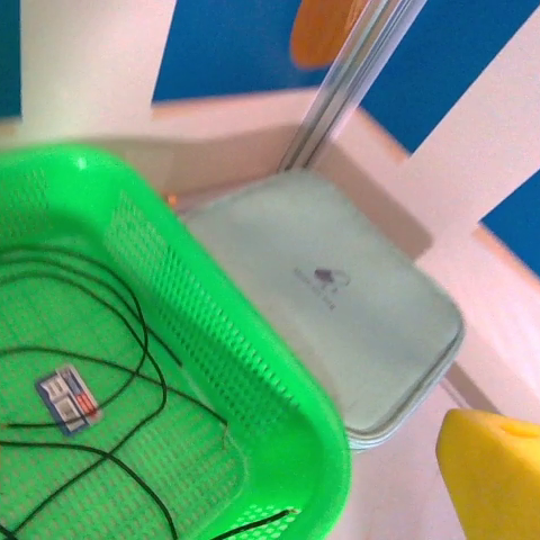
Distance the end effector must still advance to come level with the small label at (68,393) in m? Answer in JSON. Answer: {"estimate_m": 0.213}
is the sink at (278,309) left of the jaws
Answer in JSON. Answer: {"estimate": null}
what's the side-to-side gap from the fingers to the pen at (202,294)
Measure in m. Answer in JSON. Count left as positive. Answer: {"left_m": null}
